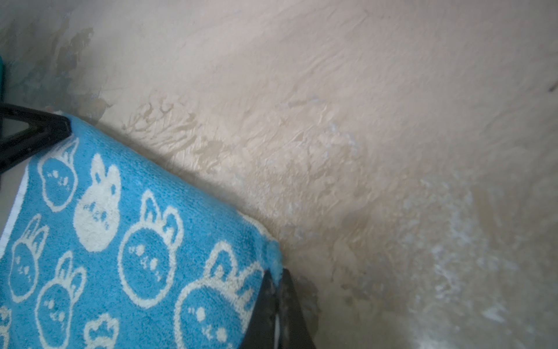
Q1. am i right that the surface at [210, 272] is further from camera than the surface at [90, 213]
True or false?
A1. False.

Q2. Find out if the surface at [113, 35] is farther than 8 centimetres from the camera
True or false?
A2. True.

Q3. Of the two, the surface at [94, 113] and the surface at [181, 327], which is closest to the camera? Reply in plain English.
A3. Looks like the surface at [181, 327].

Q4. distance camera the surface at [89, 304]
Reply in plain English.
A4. It's roughly 13.2 centimetres from the lens.

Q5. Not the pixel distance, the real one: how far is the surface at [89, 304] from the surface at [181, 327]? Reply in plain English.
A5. Looks like 7.8 centimetres.

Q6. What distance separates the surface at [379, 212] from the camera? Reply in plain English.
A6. 9.0 centimetres from the camera.

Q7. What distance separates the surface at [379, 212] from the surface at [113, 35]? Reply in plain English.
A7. It's about 25.5 centimetres.

